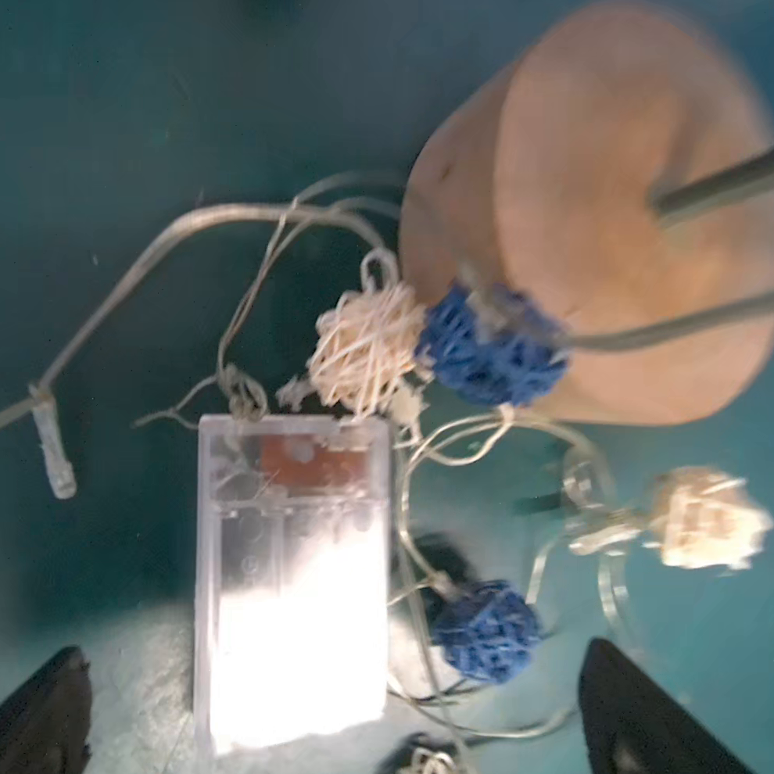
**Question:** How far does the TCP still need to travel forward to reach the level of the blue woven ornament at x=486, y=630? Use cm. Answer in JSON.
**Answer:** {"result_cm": 3.8}

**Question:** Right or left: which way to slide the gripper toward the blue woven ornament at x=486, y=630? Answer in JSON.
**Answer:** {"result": "right"}

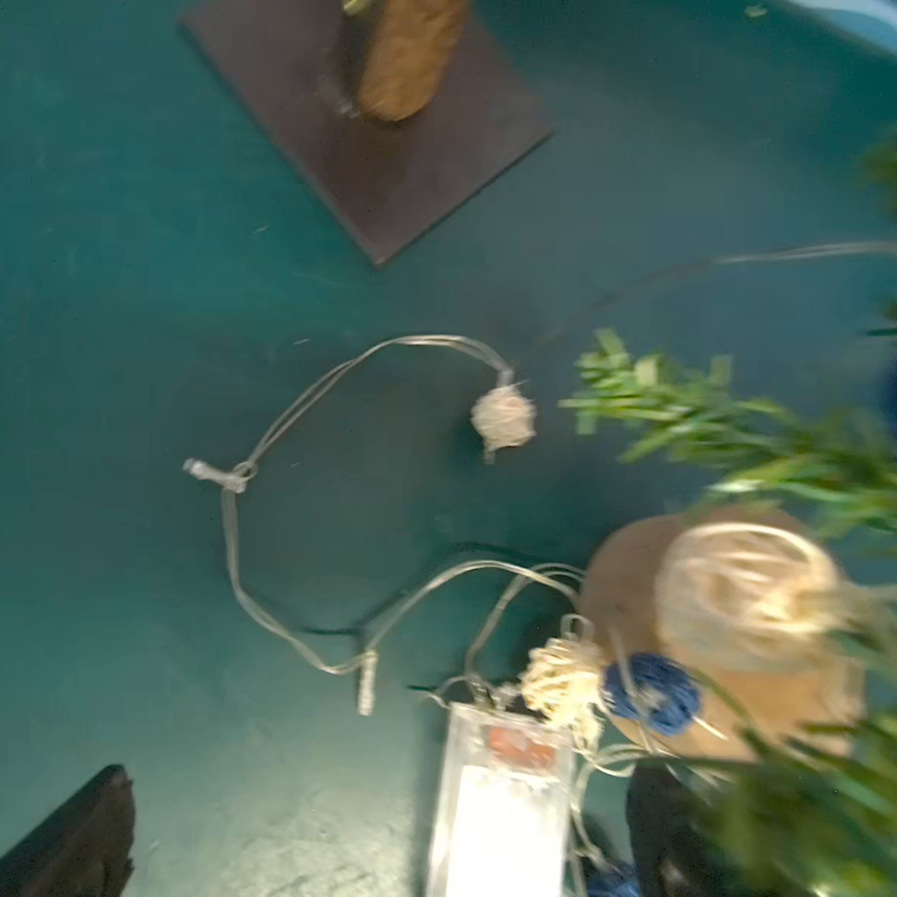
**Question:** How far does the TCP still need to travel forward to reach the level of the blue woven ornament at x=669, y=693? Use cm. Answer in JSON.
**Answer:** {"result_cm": 6.0}

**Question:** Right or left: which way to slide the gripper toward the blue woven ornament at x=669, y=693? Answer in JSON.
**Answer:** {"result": "right"}

